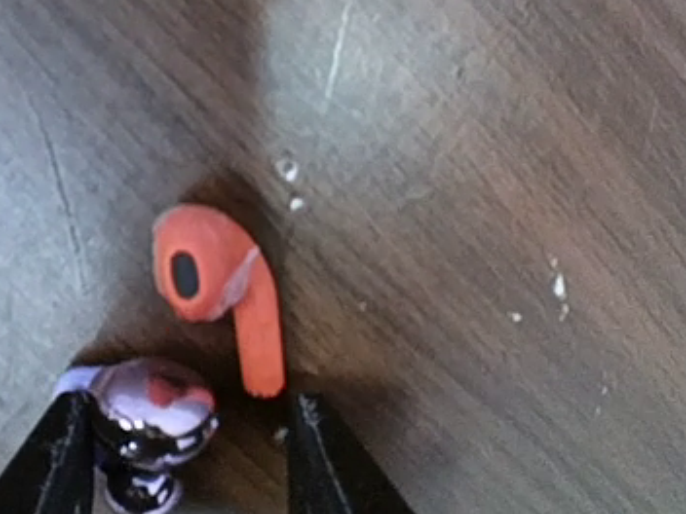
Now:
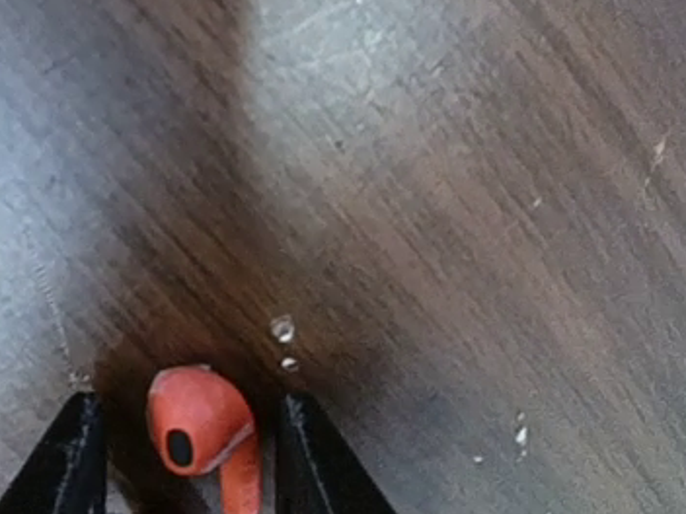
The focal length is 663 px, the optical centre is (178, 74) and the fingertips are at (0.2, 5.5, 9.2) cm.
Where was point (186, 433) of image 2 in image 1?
[191, 255]
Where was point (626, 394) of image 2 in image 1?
[663, 234]
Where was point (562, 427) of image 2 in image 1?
[601, 275]
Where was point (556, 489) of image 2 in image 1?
[608, 356]
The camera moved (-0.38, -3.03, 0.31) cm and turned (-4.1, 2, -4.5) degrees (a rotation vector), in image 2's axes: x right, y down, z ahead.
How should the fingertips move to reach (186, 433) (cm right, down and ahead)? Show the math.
In image 1: (191, 255)
Lens distortion: too large to triangulate
Depth by eye ≈ 8.1 cm
Right of the camera ≈ 0.1 cm
Down from the camera ≈ 4.9 cm
Offset = (right, down, depth) − fingertips = (0.1, 4.9, 8.1) − (0.2, 5.5, 9.2) = (-0.1, -0.6, -1.1) cm
If I closed now, would that point be between the fingertips? yes
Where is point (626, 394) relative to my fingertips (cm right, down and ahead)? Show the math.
In image 1: (663, 234)
Lens distortion: too large to triangulate
Depth by eye ≈ 8.9 cm
Right of the camera ≈ 8.0 cm
Down from the camera ≈ 5.7 cm
Offset = (right, down, depth) − fingertips = (8.0, 5.7, 8.9) − (0.2, 5.5, 9.2) = (7.8, 0.2, -0.3) cm
If I closed now, would that point be between the fingertips? no
